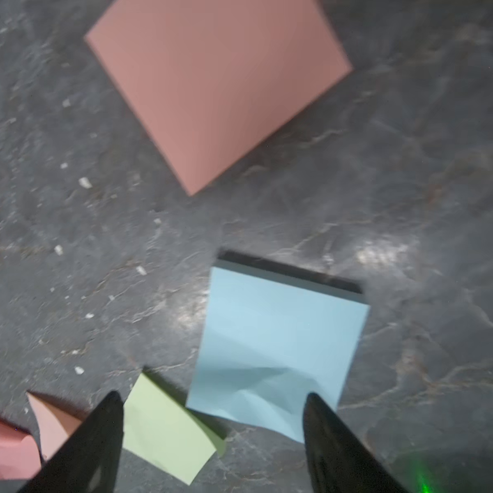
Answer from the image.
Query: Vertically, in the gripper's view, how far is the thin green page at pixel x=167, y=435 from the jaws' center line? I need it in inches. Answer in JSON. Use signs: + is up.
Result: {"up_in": -5.2}
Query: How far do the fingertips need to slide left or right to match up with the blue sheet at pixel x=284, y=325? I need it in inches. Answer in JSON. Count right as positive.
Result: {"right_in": 1.4}
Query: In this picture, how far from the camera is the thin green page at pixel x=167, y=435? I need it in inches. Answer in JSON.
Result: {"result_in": 8.5}
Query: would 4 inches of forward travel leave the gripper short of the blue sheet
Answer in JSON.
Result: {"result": false}
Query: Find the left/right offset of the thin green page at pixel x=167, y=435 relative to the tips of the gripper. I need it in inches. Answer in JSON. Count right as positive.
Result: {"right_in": -1.6}
